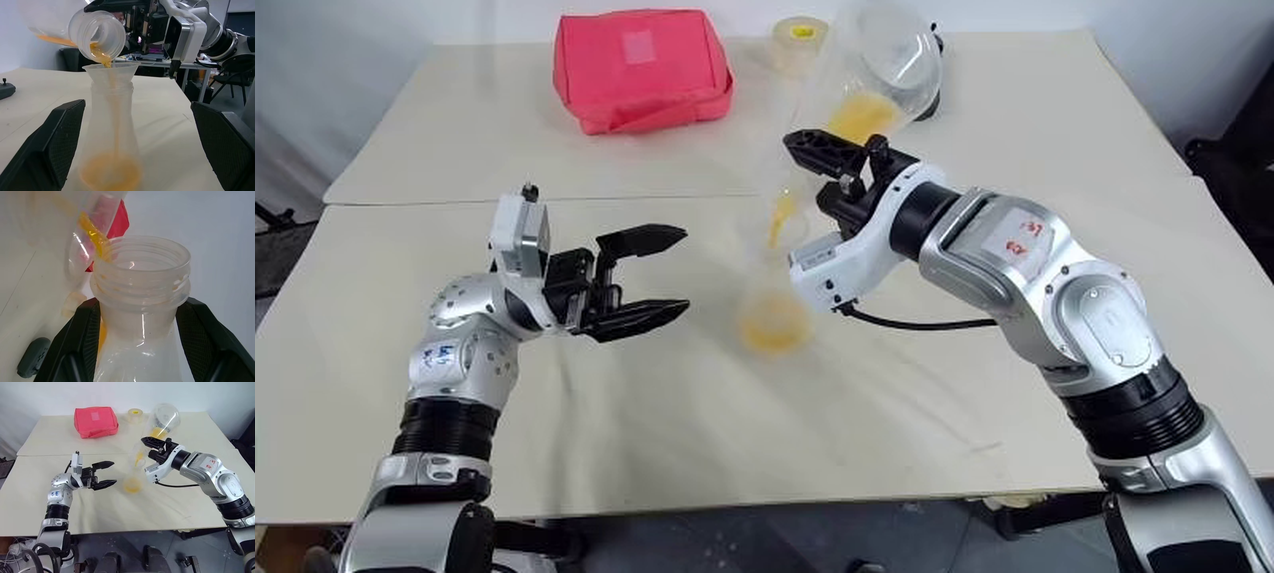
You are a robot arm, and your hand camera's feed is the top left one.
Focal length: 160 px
Identify the one closer to the camera: the spot at pixel column 210, row 55 or the spot at pixel column 62, row 106. Reply in plain English.

Checking the spot at pixel column 210, row 55 against the spot at pixel column 62, row 106, the one with less depth is the spot at pixel column 62, row 106.

Please tell me the depth of the spot at pixel column 200, row 126 as seen from the camera. Measure in cm. Reply in plain English.

Judging by eye, the spot at pixel column 200, row 126 is 9.0cm from the camera.

Could you check if the spot at pixel column 70, row 126 is closer to the camera than 4cm?

no

Guess how far the spot at pixel column 140, row 34 is from the lens. Measure in cm. Reply in plain English.

The spot at pixel column 140, row 34 is at a depth of 19.9cm.

